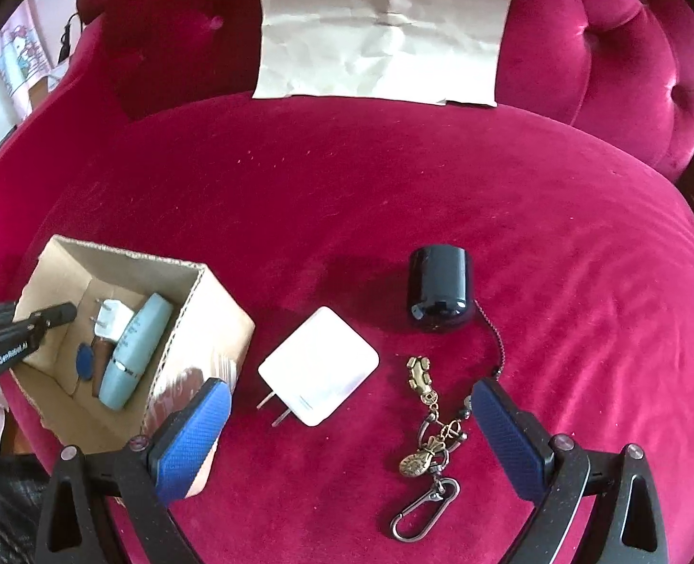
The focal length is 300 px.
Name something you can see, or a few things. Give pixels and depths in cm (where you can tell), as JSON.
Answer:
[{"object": "white charger", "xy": [320, 365], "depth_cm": 14.0}, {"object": "black cylinder", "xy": [437, 286], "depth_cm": 14.3}, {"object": "brass keychain", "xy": [430, 436], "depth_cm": 13.3}, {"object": "tufted backrest", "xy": [597, 35]}, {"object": "light blue tube", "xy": [134, 351], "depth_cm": 14.9}, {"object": "blue tag", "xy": [84, 360]}]

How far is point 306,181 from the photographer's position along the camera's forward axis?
230 millimetres

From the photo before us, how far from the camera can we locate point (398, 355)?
160 millimetres

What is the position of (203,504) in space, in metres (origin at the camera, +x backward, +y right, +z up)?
(-0.124, -0.089, -0.133)

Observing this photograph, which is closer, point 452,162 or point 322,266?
point 322,266

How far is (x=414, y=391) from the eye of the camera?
0.149 metres

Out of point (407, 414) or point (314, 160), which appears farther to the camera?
point (314, 160)

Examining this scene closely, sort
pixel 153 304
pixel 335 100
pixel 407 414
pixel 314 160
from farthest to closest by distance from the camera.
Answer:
pixel 335 100
pixel 314 160
pixel 153 304
pixel 407 414

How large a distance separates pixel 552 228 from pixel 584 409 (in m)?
0.136

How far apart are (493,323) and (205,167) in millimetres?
290

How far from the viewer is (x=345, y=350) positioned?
14.2 centimetres

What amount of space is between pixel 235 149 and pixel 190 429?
27.5 cm

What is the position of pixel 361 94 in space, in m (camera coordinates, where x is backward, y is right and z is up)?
(-0.295, 0.016, 0.222)

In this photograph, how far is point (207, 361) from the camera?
0.420ft

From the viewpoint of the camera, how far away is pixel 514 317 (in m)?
0.161

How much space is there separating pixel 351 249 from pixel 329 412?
0.344 feet

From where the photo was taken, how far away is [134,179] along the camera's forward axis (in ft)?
0.914

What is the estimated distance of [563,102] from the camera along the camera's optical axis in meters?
0.256
